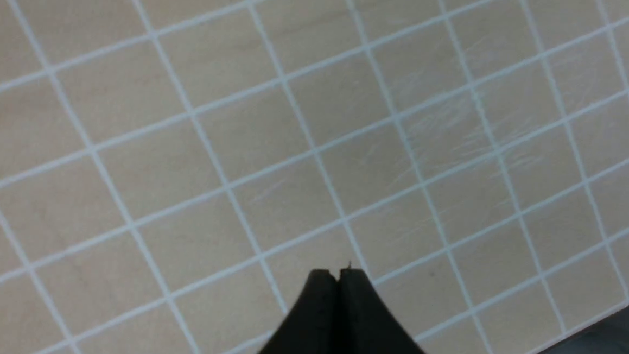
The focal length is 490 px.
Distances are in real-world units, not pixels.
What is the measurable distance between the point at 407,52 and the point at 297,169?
8.5cm

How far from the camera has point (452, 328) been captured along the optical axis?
273 mm

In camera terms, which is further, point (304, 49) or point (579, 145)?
point (579, 145)

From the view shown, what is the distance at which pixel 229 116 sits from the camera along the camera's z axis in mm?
238

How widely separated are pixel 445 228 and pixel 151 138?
0.160m

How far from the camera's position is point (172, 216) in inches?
9.26

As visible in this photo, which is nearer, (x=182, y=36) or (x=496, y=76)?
(x=182, y=36)

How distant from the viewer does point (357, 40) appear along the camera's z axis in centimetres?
25.1

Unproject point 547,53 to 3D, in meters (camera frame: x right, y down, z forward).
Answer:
(0.131, -0.070, 0.276)

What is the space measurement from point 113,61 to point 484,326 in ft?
0.784

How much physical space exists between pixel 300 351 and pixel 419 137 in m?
0.197

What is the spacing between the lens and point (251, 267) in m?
0.245

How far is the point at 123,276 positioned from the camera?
0.232 meters

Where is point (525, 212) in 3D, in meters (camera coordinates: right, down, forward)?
(0.121, 0.020, 0.278)

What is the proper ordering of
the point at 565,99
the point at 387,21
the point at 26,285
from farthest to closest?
the point at 565,99 → the point at 387,21 → the point at 26,285

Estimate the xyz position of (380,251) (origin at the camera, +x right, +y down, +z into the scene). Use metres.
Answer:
(0.035, 0.040, 0.260)

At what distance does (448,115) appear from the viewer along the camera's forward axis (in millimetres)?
264

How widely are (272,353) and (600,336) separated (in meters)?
0.296

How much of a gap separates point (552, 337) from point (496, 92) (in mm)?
150

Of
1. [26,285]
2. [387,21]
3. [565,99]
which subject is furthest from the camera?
[565,99]

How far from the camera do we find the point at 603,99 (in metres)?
0.286

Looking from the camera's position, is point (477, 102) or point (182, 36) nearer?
point (182, 36)

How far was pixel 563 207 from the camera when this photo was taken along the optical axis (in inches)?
11.17
